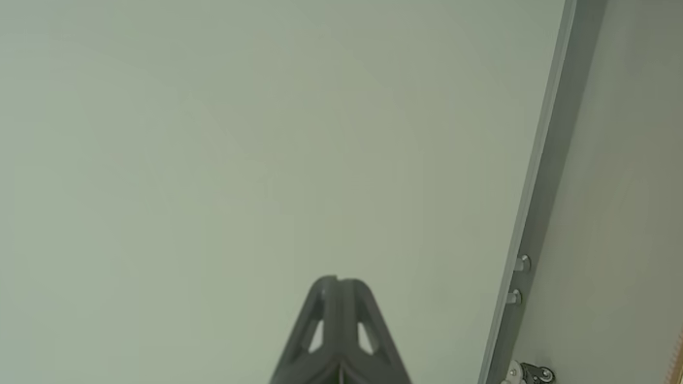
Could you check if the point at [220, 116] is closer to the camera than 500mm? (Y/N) N.
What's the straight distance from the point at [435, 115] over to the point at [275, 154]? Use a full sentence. The segment joining the point at [435, 115] and the point at [275, 154] has a length of 276mm.
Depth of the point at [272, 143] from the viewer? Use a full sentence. Seen from the camera, the point at [272, 143] lies at a depth of 810mm.
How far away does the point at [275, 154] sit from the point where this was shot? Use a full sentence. Relative to the camera, the point at [275, 154] sits at a depth of 819mm.
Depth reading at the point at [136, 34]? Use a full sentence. Measured from the camera, the point at [136, 34] is 724mm away.
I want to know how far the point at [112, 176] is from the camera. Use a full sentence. In this image, the depth of the point at [112, 176] is roughly 801mm.
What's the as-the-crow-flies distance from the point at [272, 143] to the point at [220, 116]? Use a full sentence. The vector from the point at [272, 143] to the point at [220, 116] has a length of 92mm.
